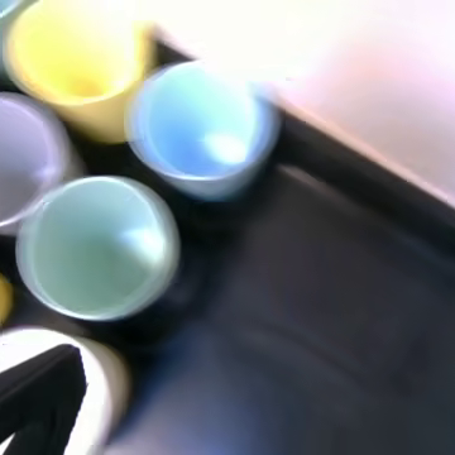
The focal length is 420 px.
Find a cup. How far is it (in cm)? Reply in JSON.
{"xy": [202, 127], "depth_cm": 25.5}
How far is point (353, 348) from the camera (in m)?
0.303
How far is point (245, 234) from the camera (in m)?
0.313
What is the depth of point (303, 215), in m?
0.321
